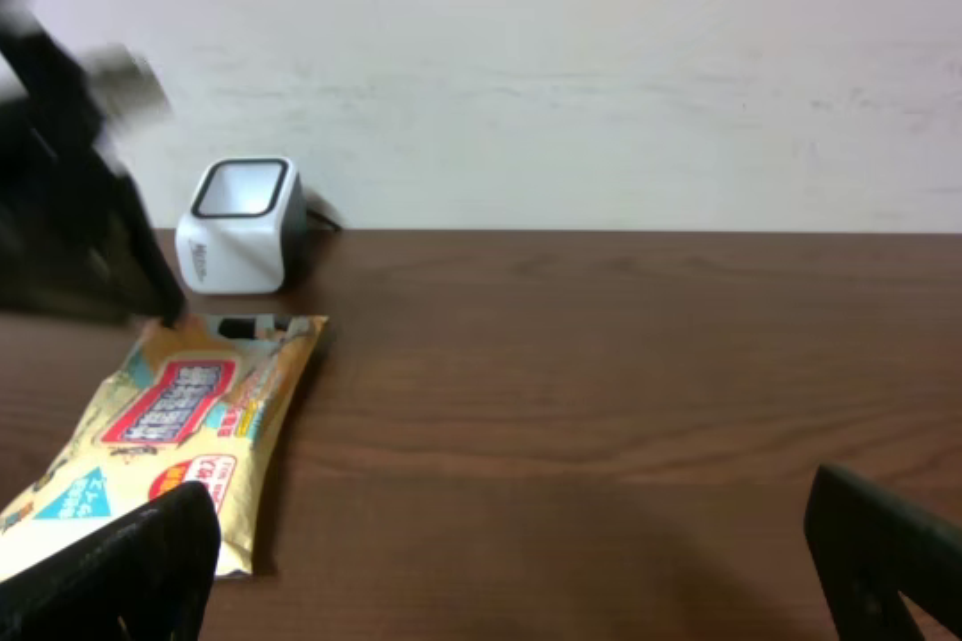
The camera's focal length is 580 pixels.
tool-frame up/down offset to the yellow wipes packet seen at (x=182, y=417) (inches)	4.2 down
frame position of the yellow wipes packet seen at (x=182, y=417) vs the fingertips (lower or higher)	higher
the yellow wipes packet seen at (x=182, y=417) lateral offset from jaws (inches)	6.8 left
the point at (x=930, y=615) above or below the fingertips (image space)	below
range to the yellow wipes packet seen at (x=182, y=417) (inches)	12.2
